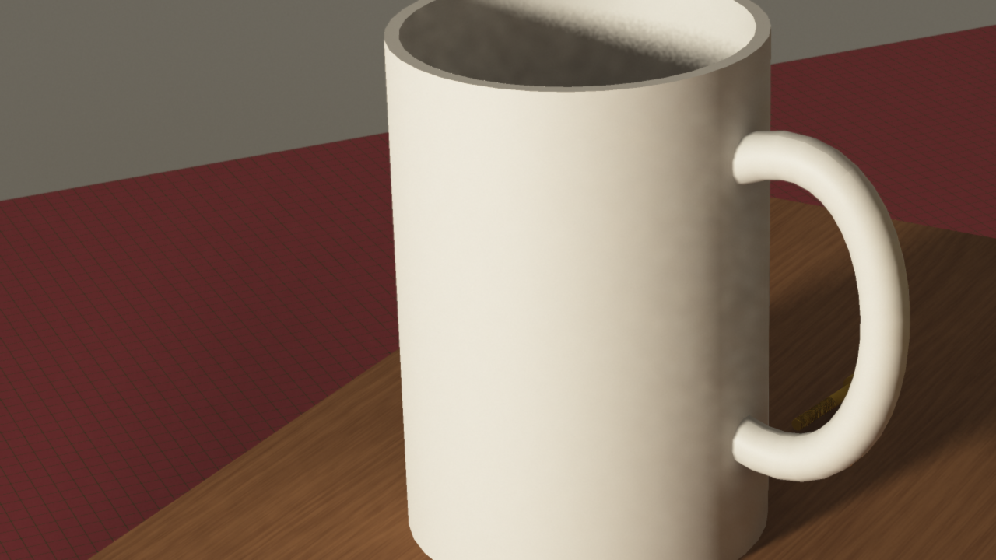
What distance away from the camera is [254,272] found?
4.95 m

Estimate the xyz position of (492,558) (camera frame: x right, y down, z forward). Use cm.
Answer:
(-0.1, 5.8, 58.6)

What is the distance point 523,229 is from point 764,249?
0.06 meters

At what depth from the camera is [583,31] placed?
61.4cm

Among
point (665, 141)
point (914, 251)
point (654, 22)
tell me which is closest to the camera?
point (665, 141)

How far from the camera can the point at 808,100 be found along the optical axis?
18.615 feet

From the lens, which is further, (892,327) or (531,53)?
(531,53)

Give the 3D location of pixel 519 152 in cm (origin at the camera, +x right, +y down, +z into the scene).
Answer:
(0.4, -2.5, 54.6)

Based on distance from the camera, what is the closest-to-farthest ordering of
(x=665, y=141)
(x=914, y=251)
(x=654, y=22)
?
(x=665, y=141) → (x=654, y=22) → (x=914, y=251)

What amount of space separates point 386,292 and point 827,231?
4.09m

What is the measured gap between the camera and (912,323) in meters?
0.71

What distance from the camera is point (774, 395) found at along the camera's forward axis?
0.67 m

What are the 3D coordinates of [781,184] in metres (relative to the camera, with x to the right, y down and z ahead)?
(0.531, -0.179, 5.252)

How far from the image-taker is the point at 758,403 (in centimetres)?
59.1

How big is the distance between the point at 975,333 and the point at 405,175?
192 millimetres

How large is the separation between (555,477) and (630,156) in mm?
71

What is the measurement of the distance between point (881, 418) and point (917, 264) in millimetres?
183

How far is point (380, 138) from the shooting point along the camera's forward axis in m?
5.55

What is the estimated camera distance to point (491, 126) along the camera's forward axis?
0.55 metres

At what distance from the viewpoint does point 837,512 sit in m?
0.61

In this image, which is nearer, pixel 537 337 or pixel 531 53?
pixel 537 337

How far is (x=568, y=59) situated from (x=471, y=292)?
0.08 m
